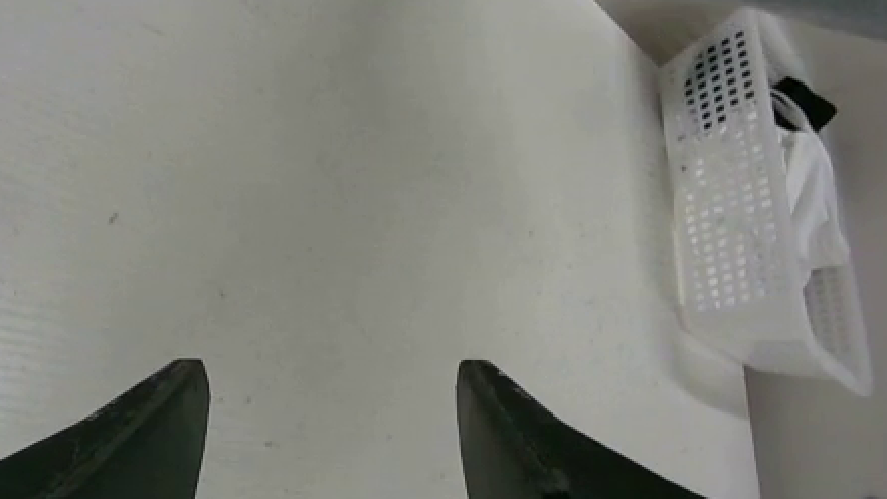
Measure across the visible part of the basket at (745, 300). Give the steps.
Actual size ≈ 32.8 cm
Opposite edges: (718, 30), (782, 374)
Apparent size = √((782 - 718)² + (374 - 30)²) = 350 px
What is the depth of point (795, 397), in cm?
80.7
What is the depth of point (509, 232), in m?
0.500
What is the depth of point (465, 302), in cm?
44.8
